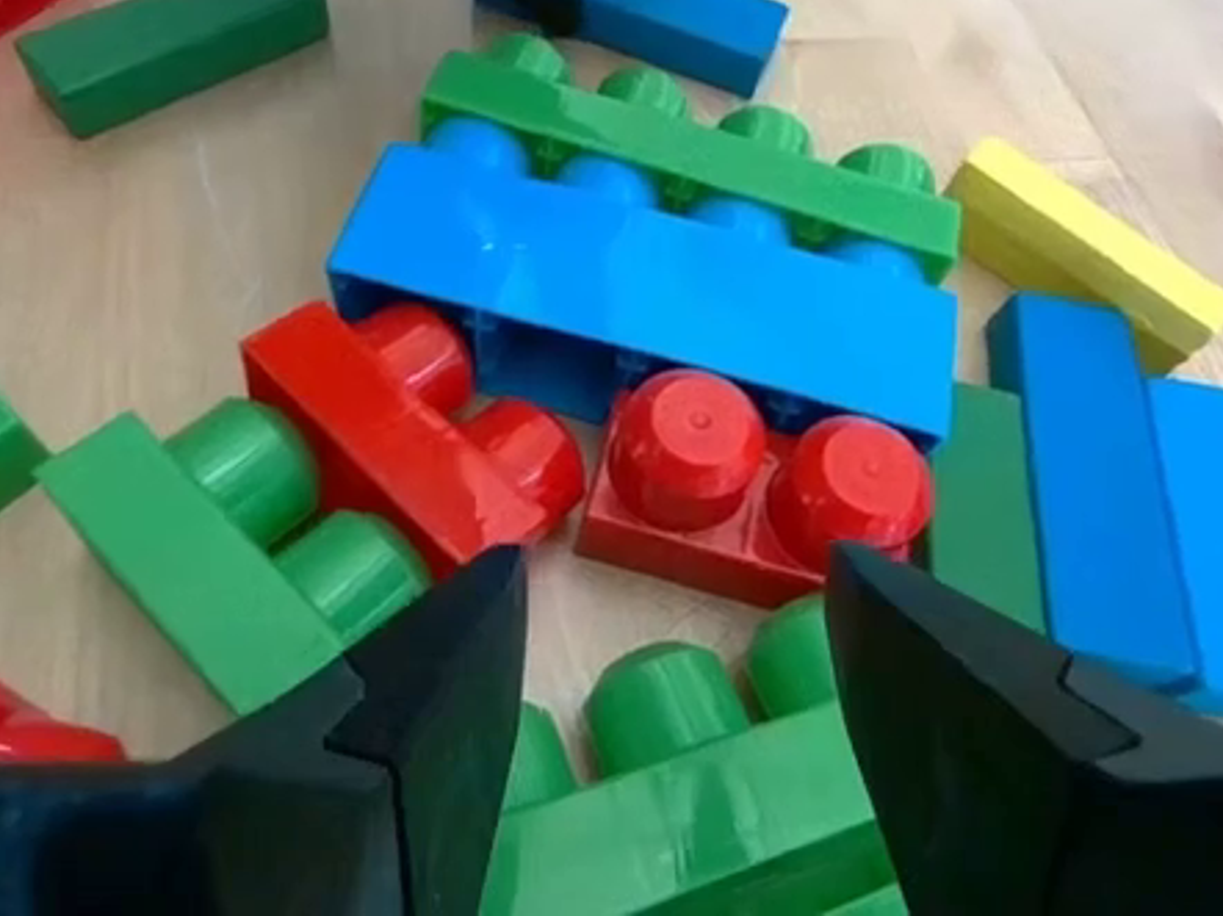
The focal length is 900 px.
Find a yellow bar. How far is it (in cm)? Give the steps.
Pixel: (1086, 250)
Endpoints: (953, 179), (1202, 344)
Size in the image = √((1202 − 953)² + (344 − 179)²) = 299 px
True size ≈ 7.1 cm
Distance = focal length × true size / size in the image = 900 × 7.1 / 299 = 21.4 cm
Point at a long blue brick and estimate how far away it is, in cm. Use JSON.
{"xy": [643, 297], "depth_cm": 18.1}
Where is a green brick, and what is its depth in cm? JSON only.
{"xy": [673, 751], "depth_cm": 14.6}
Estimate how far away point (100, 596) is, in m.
0.17
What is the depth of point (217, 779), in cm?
3.7
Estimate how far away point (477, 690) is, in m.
0.08
